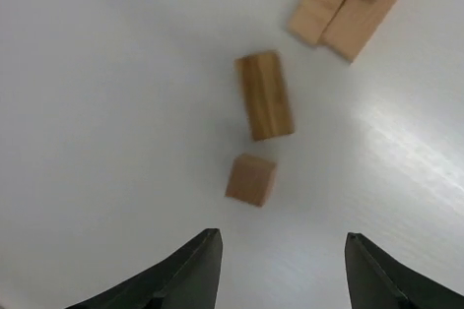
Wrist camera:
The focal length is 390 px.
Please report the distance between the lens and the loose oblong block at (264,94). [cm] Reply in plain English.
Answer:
The loose oblong block at (264,94) sits about 26.8 centimetres away.
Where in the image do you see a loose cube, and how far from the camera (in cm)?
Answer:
(251,180), 28.1 centimetres
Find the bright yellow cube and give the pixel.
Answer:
I don't see any bright yellow cube in this image.
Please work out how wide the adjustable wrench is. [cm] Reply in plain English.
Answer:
The camera can't see the adjustable wrench from here.
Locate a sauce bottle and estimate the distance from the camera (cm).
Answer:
I can't answer that: there isn't a sauce bottle in the photo.
